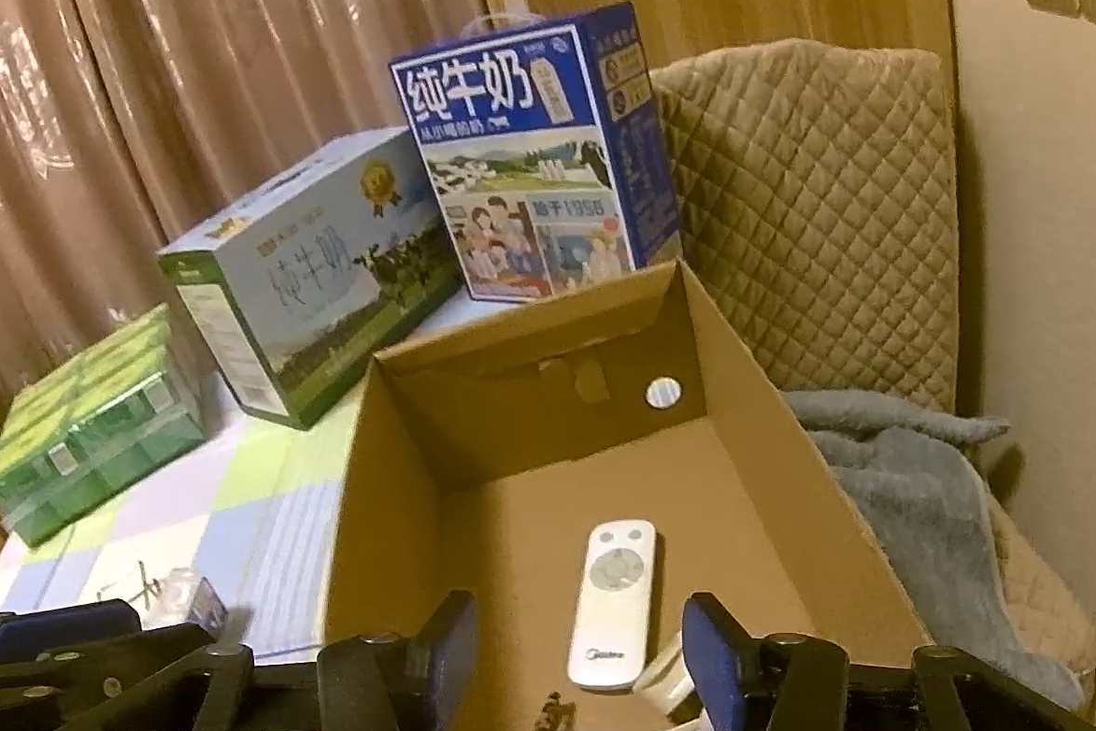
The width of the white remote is 4.3 cm.
